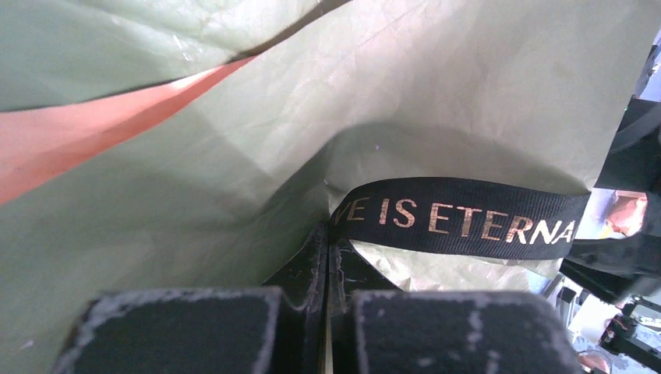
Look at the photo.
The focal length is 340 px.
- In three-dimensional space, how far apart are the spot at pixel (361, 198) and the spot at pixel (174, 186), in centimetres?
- 6.8 cm
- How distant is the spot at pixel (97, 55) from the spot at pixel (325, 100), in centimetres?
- 7.4 cm
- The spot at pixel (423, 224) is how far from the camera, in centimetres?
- 12.5 cm
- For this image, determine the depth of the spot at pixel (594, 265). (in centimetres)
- 21.6 cm
